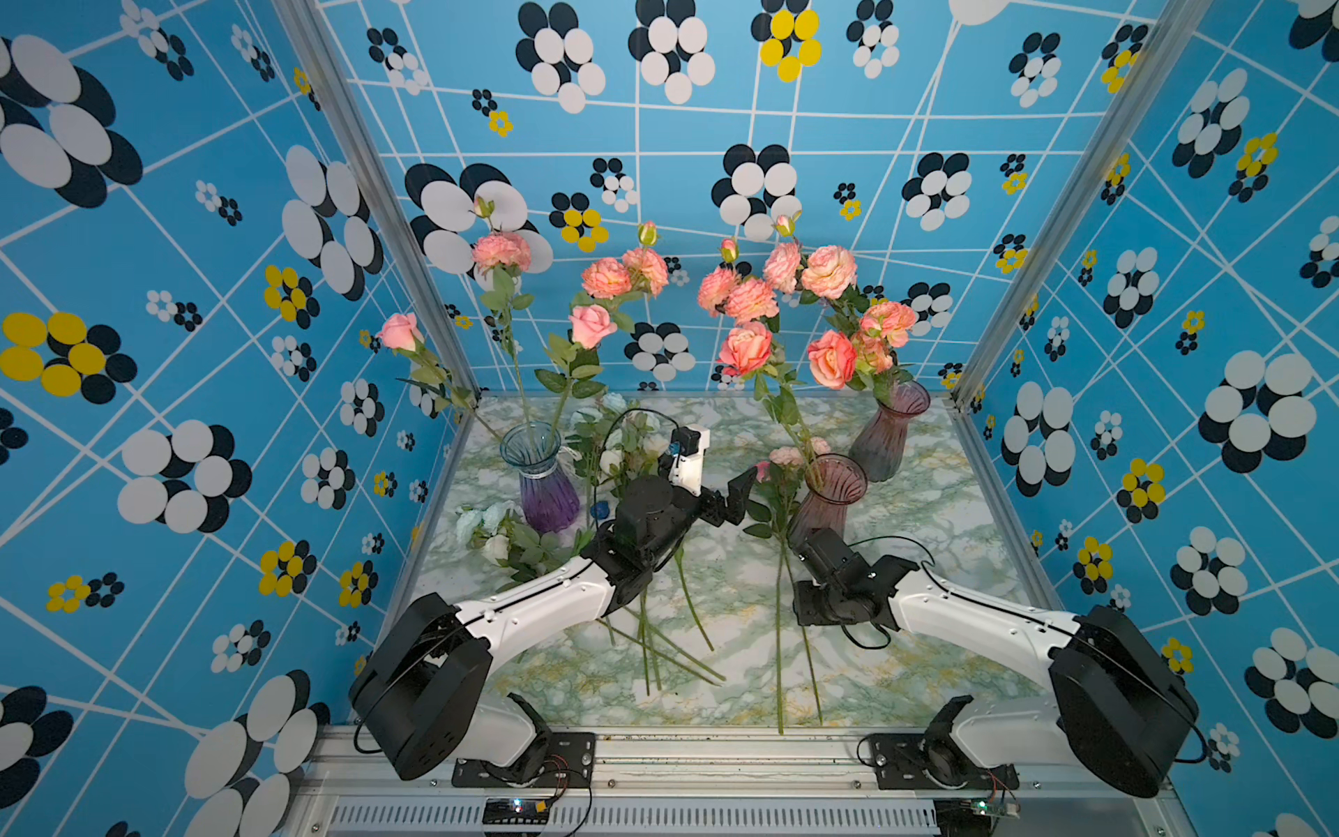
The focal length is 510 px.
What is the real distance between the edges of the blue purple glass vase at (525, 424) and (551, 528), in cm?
21.1
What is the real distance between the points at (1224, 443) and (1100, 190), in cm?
45.9
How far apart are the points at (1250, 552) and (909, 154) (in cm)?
73.0
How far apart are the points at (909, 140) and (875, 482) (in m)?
0.62
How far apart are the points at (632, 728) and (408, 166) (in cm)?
98.4
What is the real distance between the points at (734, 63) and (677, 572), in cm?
82.9
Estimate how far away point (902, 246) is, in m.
0.97
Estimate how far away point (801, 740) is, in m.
0.79
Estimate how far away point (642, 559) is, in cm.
63.5
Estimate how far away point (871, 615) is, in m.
0.62
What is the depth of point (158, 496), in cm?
54.1
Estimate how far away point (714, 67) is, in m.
0.77
